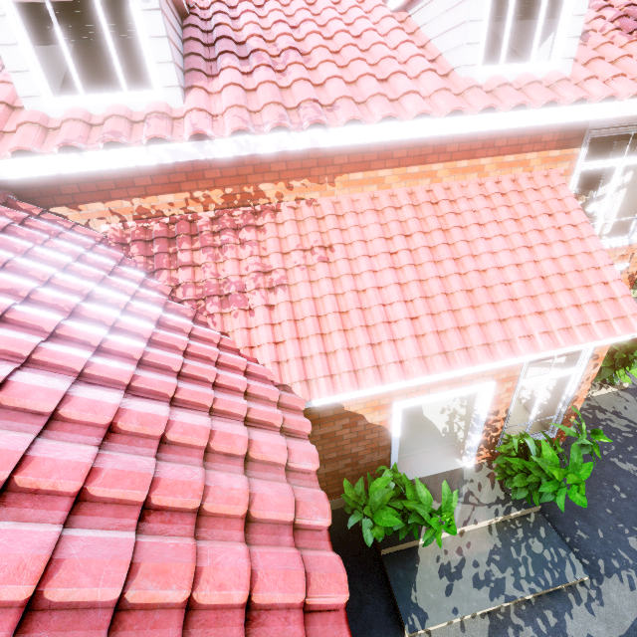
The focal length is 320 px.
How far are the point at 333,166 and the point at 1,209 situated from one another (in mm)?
4494

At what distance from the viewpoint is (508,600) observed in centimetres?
473

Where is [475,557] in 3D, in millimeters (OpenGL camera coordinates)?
(2569, -3922, -5219)

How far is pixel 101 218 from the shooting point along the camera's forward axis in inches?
189

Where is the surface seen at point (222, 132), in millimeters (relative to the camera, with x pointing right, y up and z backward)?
(-1226, 2370, -4066)

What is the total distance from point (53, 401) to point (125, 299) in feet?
5.58

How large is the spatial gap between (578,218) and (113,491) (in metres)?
7.36

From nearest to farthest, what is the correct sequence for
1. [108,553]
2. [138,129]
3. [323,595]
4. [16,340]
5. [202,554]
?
[108,553], [202,554], [323,595], [16,340], [138,129]

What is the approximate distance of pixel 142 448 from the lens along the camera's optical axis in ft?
8.29

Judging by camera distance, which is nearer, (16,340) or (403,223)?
(16,340)

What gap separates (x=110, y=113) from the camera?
13.1 feet

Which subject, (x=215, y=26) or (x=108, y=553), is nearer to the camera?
(x=108, y=553)

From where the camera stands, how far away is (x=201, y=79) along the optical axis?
4547mm

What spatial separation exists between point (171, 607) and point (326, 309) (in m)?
3.45

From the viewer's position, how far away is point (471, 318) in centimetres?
470

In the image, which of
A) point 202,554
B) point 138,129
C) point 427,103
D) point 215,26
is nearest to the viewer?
point 202,554

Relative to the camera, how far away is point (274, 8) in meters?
5.73

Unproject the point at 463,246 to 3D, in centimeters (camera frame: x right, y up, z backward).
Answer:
(234, 116, -514)

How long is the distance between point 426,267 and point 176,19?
549cm

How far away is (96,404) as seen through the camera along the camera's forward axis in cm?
253

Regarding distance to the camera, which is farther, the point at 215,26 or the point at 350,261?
the point at 215,26

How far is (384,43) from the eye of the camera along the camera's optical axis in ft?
17.4

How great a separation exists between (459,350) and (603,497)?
184 inches
